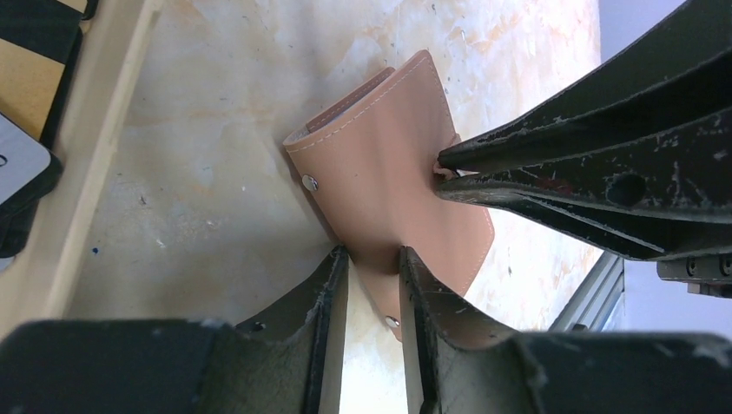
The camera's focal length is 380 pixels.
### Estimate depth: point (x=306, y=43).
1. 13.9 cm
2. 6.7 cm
1

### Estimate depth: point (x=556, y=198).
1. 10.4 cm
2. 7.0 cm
1

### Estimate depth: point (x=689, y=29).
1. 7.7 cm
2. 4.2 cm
1

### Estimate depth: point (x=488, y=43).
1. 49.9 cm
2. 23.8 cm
2

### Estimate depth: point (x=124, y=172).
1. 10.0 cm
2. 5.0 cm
1

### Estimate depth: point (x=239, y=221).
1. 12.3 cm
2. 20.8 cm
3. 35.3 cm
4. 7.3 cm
1

